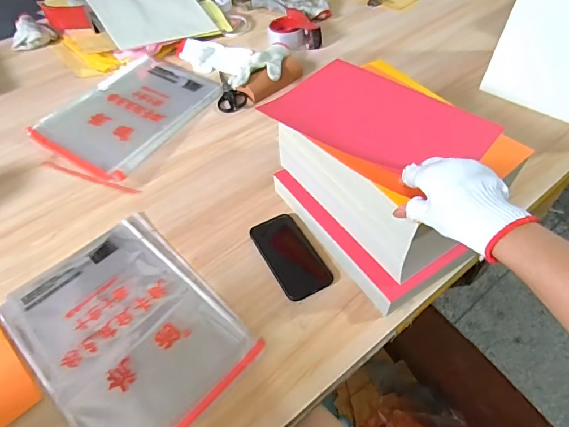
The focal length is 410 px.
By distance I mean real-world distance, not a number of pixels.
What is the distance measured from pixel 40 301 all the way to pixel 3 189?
0.948 feet

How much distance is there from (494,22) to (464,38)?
0.13 m

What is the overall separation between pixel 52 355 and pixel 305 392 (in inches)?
13.62

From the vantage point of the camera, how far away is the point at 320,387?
53.8 cm

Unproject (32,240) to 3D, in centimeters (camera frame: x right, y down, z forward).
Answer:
(-42.2, 4.5, 70.0)

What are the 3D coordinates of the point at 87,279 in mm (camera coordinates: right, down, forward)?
(-301, 100, 639)

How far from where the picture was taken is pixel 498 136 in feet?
1.90

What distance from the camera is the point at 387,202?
20.25 inches

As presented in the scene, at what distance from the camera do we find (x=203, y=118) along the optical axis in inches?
34.88

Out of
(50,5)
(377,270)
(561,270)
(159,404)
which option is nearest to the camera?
(561,270)

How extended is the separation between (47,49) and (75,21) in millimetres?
115

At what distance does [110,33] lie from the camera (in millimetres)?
1003

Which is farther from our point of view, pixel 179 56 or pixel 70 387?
pixel 179 56

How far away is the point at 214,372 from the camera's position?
55.0cm

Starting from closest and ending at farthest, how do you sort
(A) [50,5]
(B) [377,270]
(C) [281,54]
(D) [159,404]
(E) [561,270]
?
1. (E) [561,270]
2. (D) [159,404]
3. (B) [377,270]
4. (C) [281,54]
5. (A) [50,5]

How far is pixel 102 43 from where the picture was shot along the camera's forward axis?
3.389 feet

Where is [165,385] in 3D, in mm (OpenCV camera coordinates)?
(-154, 224, 540)

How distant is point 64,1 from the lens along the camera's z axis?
1.09 metres

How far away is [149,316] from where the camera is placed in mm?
599

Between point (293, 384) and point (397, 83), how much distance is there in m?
0.48

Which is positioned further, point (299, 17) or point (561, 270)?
point (299, 17)

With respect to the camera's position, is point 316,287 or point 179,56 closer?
point 316,287

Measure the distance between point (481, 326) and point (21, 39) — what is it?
164.2cm
